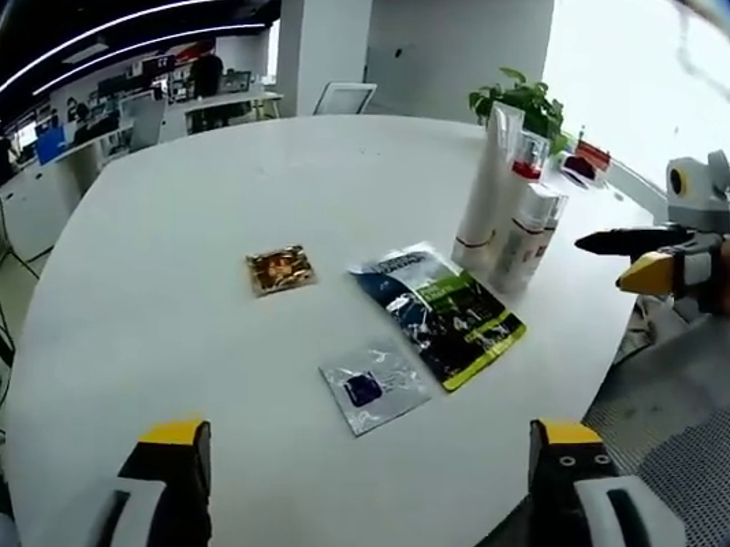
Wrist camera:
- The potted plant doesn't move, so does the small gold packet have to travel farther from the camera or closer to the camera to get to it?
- Farther
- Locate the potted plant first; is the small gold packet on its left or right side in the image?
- Left
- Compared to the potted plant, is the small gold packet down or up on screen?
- Down
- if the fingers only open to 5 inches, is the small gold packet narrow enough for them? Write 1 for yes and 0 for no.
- 1
